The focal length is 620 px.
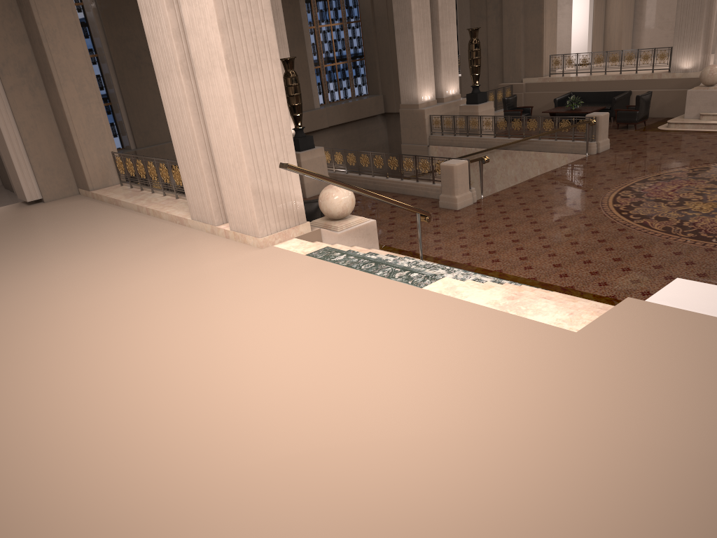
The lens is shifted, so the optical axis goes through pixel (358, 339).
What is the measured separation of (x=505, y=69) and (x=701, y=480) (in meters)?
19.6

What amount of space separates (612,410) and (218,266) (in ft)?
15.3

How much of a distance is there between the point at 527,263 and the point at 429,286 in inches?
131

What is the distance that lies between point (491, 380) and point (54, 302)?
4822mm

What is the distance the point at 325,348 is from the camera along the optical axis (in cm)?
482

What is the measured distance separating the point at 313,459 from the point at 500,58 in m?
19.8

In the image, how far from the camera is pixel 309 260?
6736 mm

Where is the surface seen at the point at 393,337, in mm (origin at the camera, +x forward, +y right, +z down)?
(4855, 278, -20)

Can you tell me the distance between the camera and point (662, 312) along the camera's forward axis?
4.67 meters

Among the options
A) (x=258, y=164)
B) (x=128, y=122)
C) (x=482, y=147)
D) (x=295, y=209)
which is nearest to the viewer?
(x=258, y=164)

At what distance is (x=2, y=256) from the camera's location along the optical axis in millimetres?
8475

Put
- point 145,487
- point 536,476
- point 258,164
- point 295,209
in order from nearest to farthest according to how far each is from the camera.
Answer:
point 536,476 < point 145,487 < point 258,164 < point 295,209

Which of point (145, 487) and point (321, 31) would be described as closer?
point (145, 487)

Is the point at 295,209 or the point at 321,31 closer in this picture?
the point at 295,209

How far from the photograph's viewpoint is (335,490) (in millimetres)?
3318

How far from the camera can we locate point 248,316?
18.3 feet

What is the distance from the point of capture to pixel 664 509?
2.91 m

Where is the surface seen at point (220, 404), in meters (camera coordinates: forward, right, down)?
(4.27, -0.96, 0.45)

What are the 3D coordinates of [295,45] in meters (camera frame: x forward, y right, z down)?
(21.55, -2.19, -10.26)

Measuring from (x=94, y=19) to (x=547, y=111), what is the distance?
12.9 m

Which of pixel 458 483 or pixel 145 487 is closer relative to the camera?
pixel 458 483

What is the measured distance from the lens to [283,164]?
6557mm

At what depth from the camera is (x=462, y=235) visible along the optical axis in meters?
9.93
